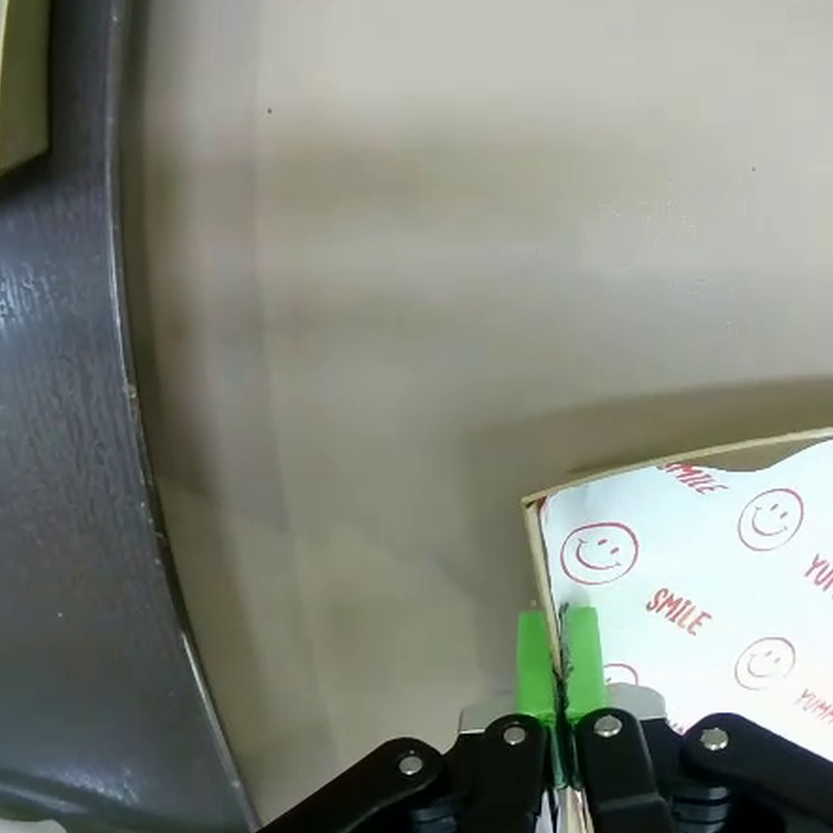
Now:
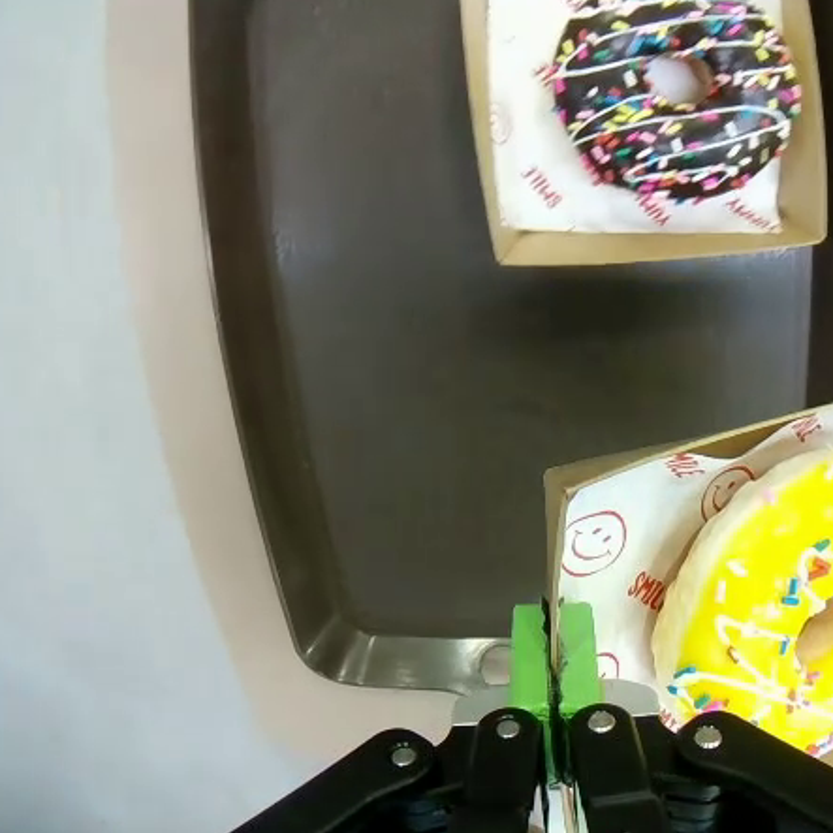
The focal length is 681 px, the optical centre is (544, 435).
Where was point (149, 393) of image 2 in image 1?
out of view
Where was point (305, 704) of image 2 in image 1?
out of view
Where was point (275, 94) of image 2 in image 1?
out of view
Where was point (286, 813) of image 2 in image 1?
on the gripper
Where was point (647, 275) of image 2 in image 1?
out of view
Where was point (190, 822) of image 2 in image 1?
out of view
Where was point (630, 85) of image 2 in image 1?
out of view
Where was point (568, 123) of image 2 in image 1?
out of view
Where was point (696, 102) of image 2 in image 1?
out of view
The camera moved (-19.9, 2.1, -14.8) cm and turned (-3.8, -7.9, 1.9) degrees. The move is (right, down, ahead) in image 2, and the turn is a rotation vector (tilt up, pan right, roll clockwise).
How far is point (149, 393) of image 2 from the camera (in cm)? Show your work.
In image 1: out of view, so can't triangulate
Depth ≈ 32.8 cm
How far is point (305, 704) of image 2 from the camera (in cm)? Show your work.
In image 1: out of view, so can't triangulate
Depth ≈ 40.1 cm
